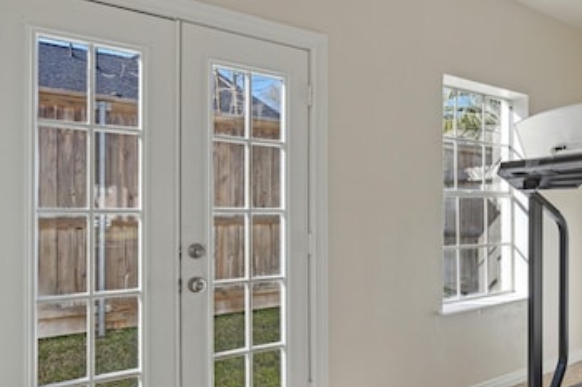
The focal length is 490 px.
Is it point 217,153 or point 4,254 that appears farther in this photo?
point 217,153

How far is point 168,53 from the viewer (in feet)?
7.23

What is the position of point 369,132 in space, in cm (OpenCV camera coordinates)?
(46, -34, 274)

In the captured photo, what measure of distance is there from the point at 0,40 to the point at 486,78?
276cm

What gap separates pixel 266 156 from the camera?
2.44m

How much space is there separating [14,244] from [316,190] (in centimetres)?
130

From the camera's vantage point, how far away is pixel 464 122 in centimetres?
342

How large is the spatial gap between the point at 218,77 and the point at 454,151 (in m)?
1.79

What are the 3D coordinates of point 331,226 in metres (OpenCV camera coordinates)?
(0.23, 0.18, 2.57)

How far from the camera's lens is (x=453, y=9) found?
314 centimetres

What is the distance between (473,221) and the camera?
3.40 m

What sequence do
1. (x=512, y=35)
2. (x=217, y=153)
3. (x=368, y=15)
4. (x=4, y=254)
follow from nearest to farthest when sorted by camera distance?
(x=4, y=254)
(x=217, y=153)
(x=368, y=15)
(x=512, y=35)

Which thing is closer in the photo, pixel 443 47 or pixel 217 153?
pixel 217 153

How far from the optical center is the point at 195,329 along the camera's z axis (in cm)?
221

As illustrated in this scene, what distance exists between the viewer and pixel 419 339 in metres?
2.87

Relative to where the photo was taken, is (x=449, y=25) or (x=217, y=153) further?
(x=449, y=25)

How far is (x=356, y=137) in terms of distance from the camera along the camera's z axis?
2688 millimetres

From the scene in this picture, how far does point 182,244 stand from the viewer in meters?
2.20

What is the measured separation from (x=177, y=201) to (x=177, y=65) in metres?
0.58

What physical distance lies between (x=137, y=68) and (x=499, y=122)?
2661 mm

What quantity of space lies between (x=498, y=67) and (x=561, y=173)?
1.71 metres

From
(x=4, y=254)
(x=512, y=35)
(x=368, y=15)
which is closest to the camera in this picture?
(x=4, y=254)

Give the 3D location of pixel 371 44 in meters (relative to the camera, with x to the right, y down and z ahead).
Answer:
(0.47, -0.84, 2.78)
